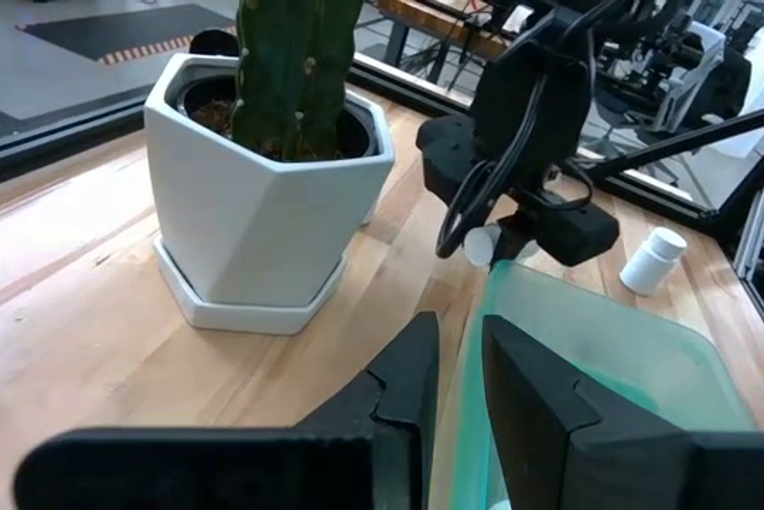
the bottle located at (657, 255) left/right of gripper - Right.
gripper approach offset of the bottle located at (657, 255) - 14.1 in.
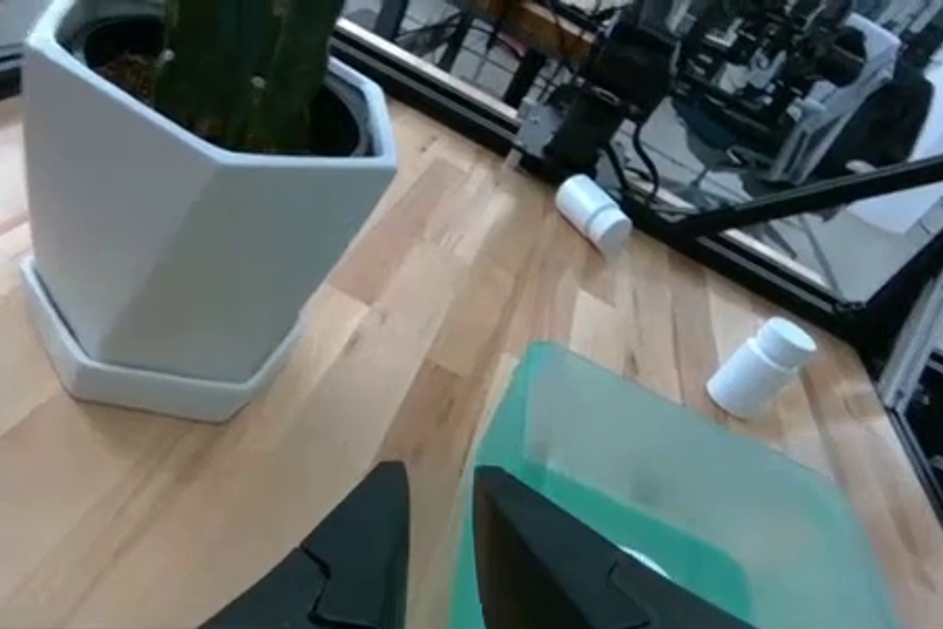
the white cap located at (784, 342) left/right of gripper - Right.
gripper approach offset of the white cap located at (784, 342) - 13.6 in.
